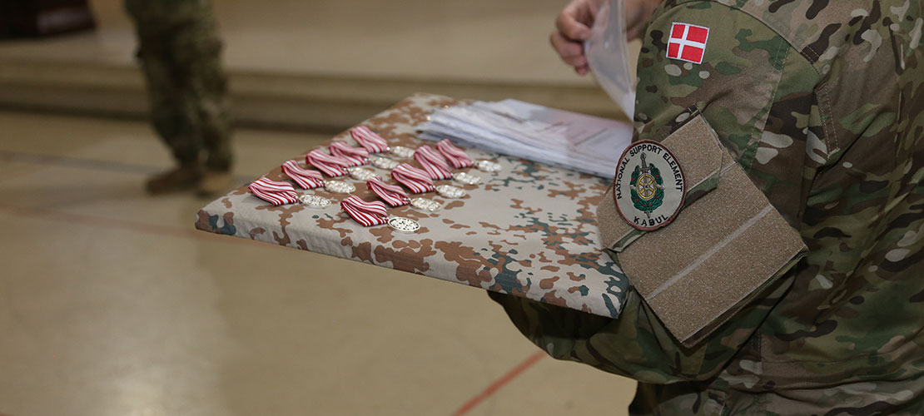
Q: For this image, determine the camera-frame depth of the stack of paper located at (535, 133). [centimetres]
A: 168.5
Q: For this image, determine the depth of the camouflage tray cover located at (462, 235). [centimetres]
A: 139.3
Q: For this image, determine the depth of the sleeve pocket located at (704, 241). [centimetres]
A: 131.0
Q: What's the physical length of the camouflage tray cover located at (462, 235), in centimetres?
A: 46.3
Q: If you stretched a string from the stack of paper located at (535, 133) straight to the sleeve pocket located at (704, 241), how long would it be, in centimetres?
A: 42.6
